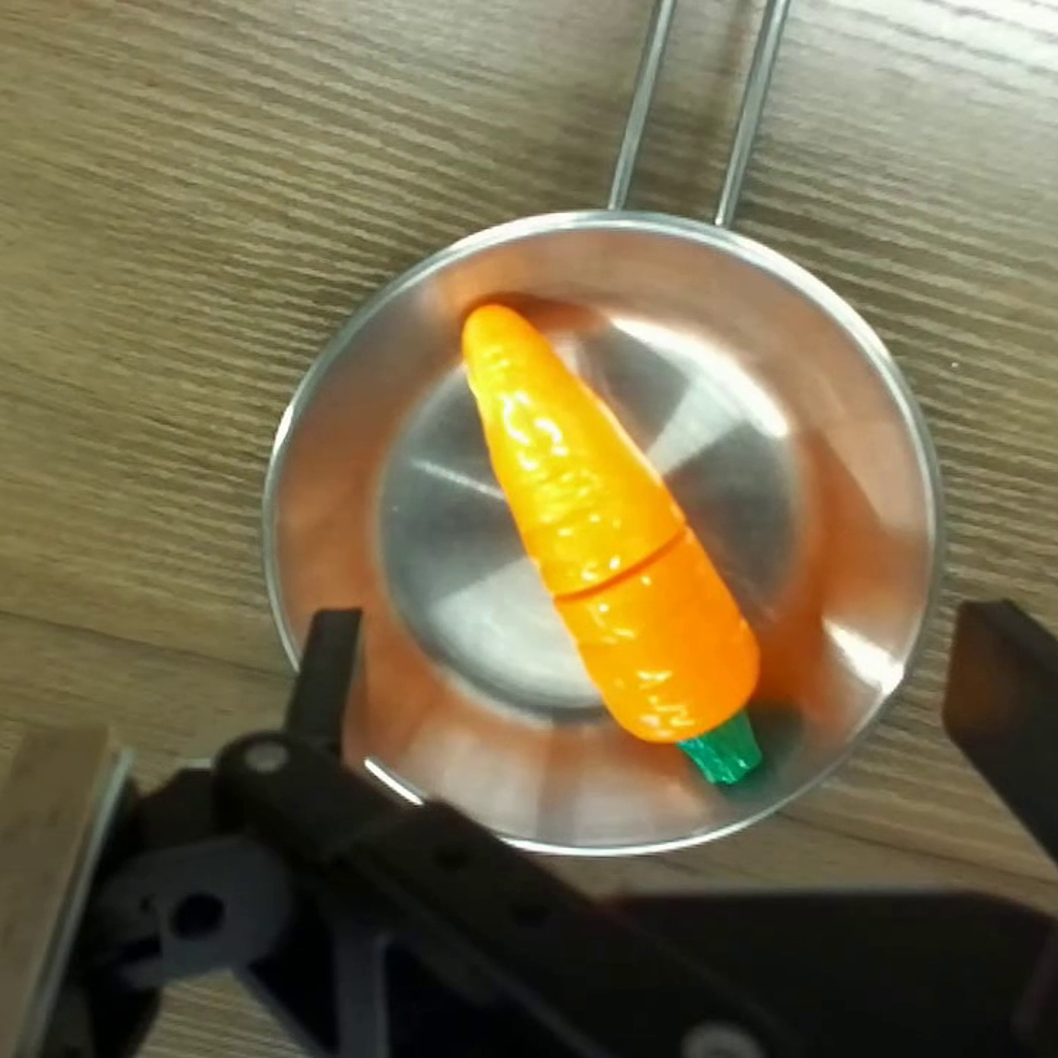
### Is the carrot more than 2 centimetres wide, edge to edge?
Yes

### What would a ruler say the carrot is, lengthwise?
11.5 centimetres, roughly.

### Depth of the pan from the viewer?
It's about 22.4 centimetres away.

### Find the distance between the carrot and the camera.
Roughly 21.3 centimetres.

